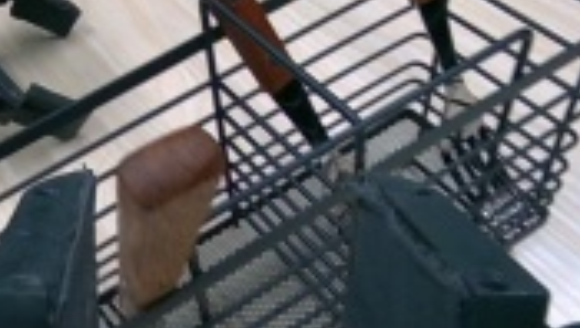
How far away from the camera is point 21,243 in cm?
7.8

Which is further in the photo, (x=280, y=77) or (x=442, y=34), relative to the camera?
(x=442, y=34)

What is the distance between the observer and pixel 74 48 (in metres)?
0.448

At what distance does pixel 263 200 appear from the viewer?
0.320 meters

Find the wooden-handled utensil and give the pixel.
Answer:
(164, 217)

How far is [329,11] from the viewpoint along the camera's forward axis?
45.5 centimetres

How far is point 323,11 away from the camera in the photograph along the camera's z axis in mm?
455

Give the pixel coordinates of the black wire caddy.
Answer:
(522, 137)

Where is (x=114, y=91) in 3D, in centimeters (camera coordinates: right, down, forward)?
(-5.7, -2.4, 22.8)

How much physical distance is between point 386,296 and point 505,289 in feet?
0.060

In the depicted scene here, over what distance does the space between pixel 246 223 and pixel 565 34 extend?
213mm

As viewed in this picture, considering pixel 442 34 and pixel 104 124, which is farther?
pixel 104 124

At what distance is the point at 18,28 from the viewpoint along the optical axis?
465mm

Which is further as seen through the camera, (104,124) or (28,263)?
(104,124)

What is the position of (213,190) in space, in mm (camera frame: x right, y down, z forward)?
(-12, 4, 114)

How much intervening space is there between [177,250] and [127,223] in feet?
0.107

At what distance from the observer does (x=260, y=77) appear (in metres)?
0.243

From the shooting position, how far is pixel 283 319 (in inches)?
12.26

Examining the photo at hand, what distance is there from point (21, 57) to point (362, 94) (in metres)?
0.217
